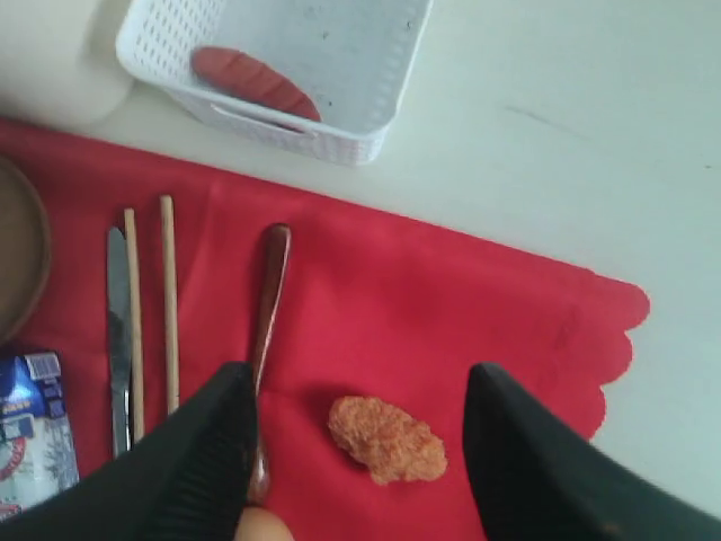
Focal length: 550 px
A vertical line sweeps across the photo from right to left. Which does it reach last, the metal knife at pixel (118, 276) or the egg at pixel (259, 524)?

the metal knife

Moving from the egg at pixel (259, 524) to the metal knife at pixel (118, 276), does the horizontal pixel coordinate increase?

no

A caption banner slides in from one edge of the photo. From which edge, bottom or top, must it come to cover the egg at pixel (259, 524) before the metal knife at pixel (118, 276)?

bottom

